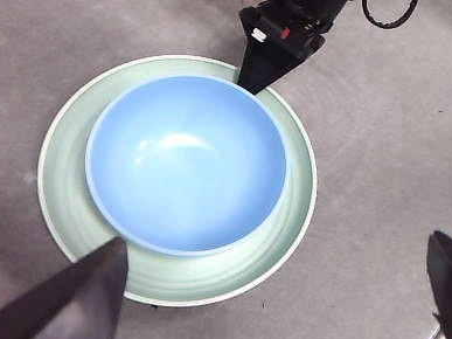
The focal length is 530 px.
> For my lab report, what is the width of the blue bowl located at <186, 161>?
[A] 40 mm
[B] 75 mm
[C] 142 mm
C
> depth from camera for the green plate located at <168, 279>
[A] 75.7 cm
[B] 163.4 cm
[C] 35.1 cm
C
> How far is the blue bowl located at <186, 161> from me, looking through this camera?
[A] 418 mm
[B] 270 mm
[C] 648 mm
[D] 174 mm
A
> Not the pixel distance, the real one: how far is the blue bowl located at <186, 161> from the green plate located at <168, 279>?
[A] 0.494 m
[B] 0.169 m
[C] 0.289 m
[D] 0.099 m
D
